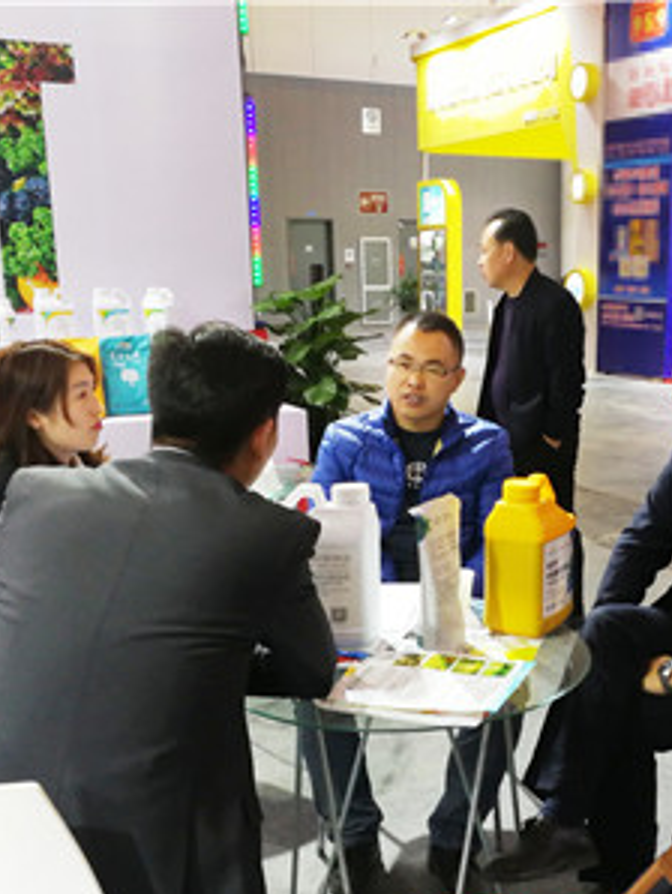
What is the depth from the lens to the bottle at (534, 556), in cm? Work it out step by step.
Opposite edges: (529, 475), (528, 638)
Actual span across the view ≈ 32.7 cm
Span in the image = √((529 − 528)² + (638 − 475)²) = 163 px
Focal length ≈ 1120 px
Depth = focal length × actual span / span in the image = 1120 × 32.7 / 163 = 224.7 cm
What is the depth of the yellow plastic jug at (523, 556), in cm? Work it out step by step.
Opposite edges: (532, 474), (532, 638)
Actual span across the view ≈ 35.6 cm
Span in the image = 638 − 474 = 164 px
Depth = focal length × actual span / span in the image = 1120 × 35.6 / 164 = 243.1 cm
